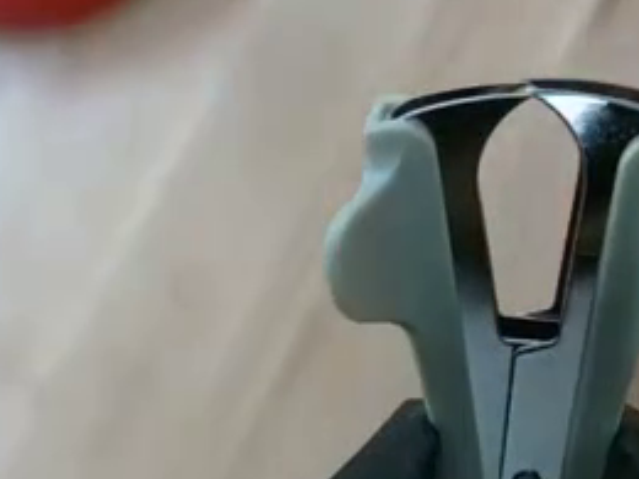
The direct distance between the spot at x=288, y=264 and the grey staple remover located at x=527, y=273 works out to 0.069 metres.
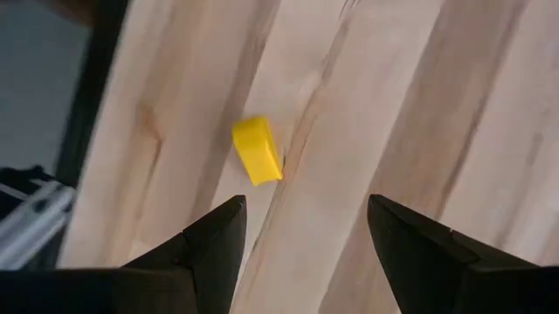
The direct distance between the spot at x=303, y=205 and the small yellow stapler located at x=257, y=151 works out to 0.045 metres.
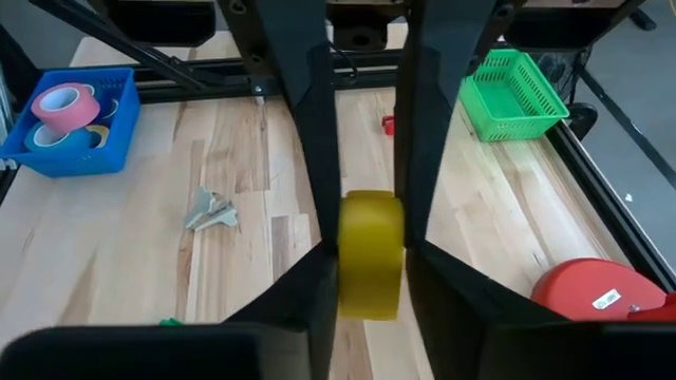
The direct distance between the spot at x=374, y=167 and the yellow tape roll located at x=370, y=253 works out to 0.374 metres.
